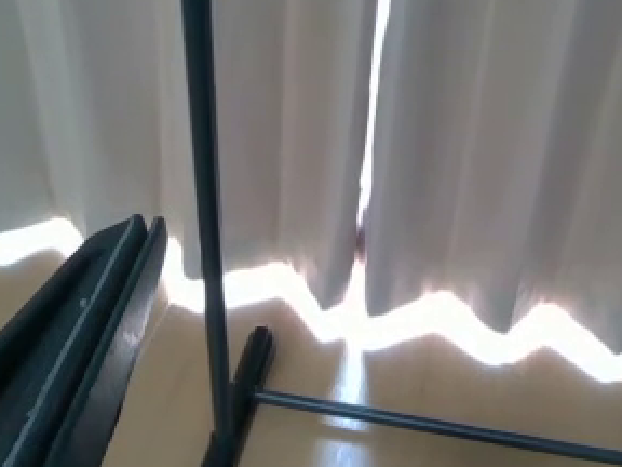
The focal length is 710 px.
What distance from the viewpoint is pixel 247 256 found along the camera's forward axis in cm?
106.2

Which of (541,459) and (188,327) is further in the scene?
(188,327)

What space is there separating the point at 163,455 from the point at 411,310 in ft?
1.311

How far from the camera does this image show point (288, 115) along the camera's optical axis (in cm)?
93.7

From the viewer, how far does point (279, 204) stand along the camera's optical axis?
1.020 metres

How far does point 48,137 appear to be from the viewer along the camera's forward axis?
3.497 feet

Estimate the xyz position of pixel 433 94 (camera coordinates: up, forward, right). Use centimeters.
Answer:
(16.6, 83.1, 14.6)

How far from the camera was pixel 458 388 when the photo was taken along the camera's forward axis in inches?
36.51

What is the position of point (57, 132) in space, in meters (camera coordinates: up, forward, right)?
(0.146, 1.056, -0.369)

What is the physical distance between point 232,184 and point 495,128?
1.201ft

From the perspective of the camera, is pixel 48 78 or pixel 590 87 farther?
pixel 48 78

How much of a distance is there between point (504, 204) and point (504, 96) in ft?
0.478

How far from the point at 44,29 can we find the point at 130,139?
0.575 feet

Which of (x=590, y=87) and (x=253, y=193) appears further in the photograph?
(x=253, y=193)

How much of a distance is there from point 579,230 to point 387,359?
0.314 metres

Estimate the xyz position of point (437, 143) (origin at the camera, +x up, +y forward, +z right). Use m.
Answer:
(0.112, 0.870, 0.159)

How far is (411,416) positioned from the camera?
0.878m

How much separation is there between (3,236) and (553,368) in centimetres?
88.2

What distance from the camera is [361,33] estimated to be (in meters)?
0.794

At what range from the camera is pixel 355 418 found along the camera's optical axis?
883 mm

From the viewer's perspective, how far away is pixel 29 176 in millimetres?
1112
